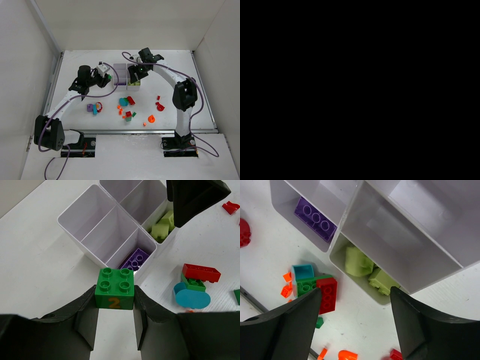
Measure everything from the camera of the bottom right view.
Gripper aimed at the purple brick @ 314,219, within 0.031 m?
No
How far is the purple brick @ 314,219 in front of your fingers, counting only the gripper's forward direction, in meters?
0.100
